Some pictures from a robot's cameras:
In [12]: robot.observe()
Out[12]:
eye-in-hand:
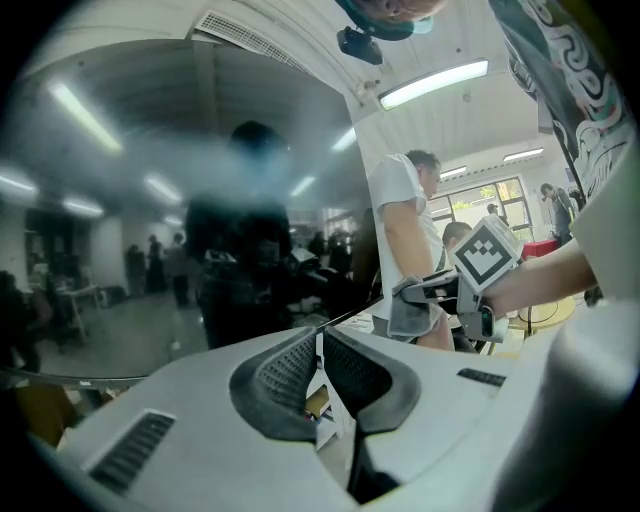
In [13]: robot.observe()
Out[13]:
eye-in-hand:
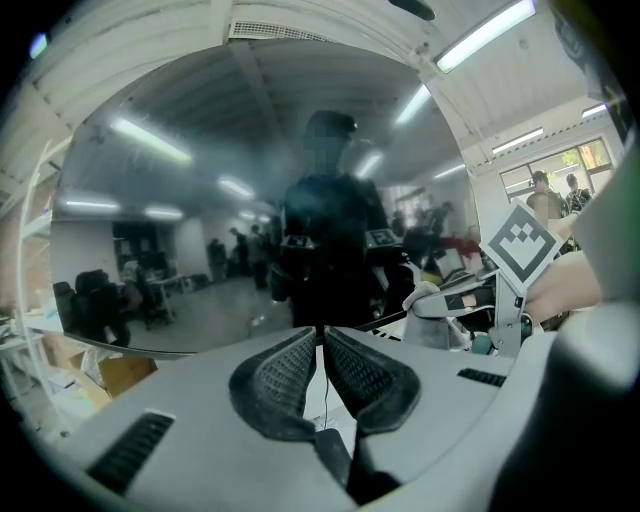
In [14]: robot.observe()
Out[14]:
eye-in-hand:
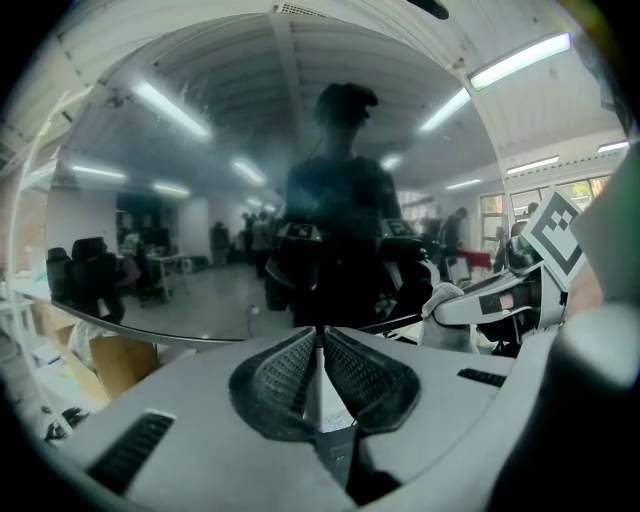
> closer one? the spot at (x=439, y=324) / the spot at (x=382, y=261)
spot at (x=439, y=324)
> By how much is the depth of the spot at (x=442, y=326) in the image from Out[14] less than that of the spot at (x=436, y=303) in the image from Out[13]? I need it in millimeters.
23
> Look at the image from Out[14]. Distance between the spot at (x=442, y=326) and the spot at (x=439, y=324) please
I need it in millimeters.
4
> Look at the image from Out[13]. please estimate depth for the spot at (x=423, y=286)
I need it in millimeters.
184
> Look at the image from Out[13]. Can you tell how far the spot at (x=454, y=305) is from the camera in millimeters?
133
